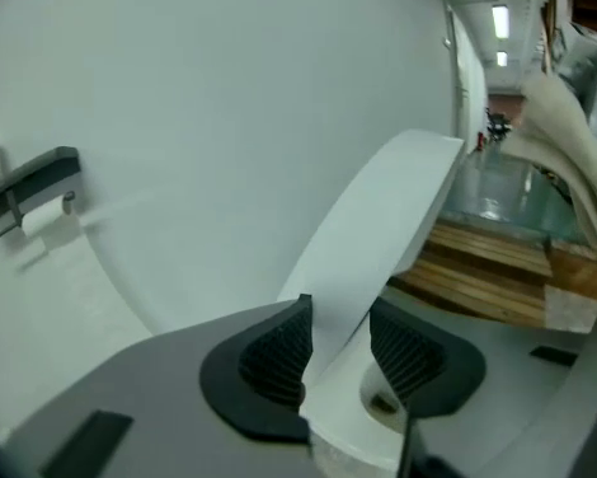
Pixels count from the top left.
Let me know the depth of the surface at (300, 230). Report lengths in centimeters. 63.9 centimetres
What's the length of the vector from the surface at (300, 45) to the surface at (239, 163), in centimeters? 39.6 centimetres
Distance of the surface at (239, 163) from the lens, in centimeters? 46.0 centimetres
distance camera the surface at (212, 153)
Report lengths in centimeters. 41.8 centimetres
The surface at (376, 141): less than 200 centimetres from camera? Answer yes or no. Yes
How far apart are the surface at (300, 230) and the surface at (376, 141) in real space, point to point, in centimeters? 50.0 centimetres
If I'm looking through this camera, how far away is the surface at (206, 209), in centimeters? 46.1 centimetres
